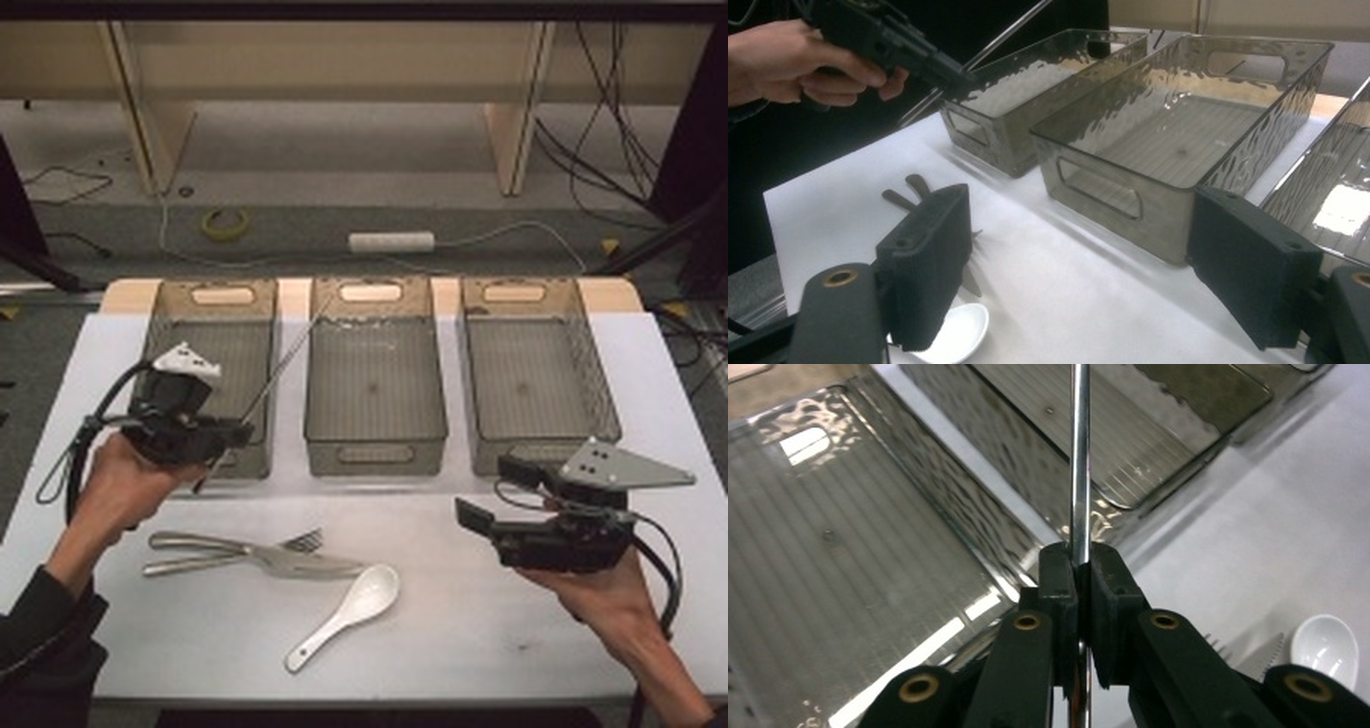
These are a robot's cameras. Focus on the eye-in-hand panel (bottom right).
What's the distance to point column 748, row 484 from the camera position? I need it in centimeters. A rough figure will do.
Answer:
23
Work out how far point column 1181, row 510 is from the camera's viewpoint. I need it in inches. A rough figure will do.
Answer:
10
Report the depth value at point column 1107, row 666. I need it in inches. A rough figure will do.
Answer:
3
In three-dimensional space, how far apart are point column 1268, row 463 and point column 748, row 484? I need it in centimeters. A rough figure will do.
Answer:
41
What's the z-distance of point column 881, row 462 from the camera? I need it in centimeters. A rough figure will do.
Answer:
25
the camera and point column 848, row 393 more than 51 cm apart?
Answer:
no
